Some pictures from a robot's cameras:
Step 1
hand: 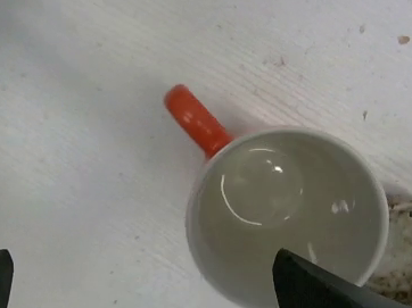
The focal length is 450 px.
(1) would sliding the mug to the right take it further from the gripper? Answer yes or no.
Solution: Yes
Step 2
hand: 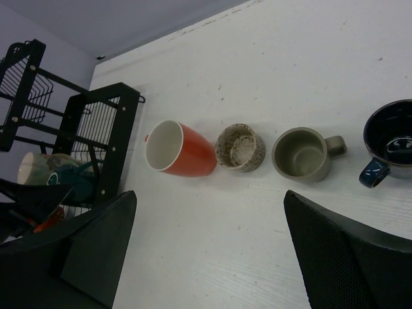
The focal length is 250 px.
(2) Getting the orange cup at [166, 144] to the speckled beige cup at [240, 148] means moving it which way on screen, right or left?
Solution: Right
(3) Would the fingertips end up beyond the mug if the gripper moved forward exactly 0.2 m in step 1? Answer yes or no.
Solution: Yes
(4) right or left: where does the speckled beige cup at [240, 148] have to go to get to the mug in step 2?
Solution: Right
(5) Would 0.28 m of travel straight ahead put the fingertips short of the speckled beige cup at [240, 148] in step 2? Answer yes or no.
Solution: No
